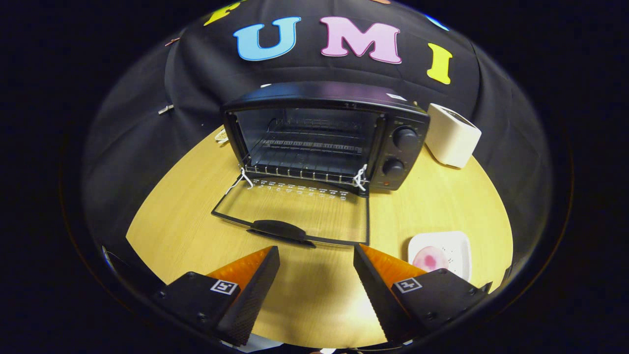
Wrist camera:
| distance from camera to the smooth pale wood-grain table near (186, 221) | 0.260 m |
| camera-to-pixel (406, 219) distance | 0.265 m |
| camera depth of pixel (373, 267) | 0.098 m |
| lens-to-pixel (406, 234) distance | 0.241 m |
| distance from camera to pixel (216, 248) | 0.223 m |
